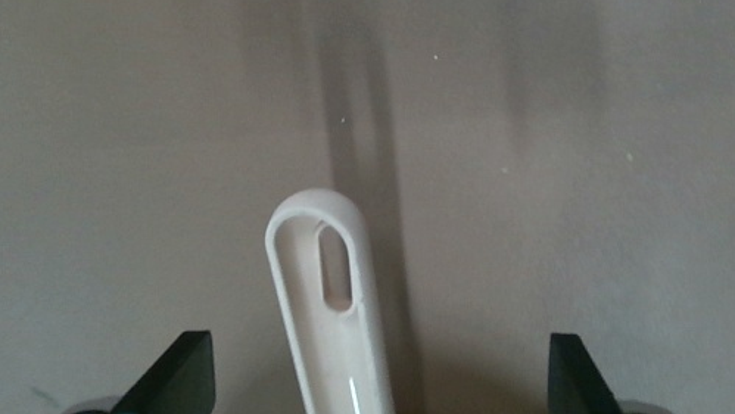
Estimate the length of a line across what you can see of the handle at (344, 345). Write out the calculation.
Physical size ~ 2.9 cm
Edges: (294, 355), (380, 338)
Size in the image = sqrt((380 - 294)**2 + (355 - 338)**2) = 88 px
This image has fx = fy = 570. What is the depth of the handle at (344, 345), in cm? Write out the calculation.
Distance = focal length * physical size / size in the image = 570 * 2.9 / 88 = 18.8 cm
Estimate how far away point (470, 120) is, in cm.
25.4
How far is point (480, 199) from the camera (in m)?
0.258
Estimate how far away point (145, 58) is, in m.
0.286
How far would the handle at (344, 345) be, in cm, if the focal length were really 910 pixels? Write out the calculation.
Distance = focal length * physical size / size in the image = 910 * 2.9 / 88 = 30.0 cm
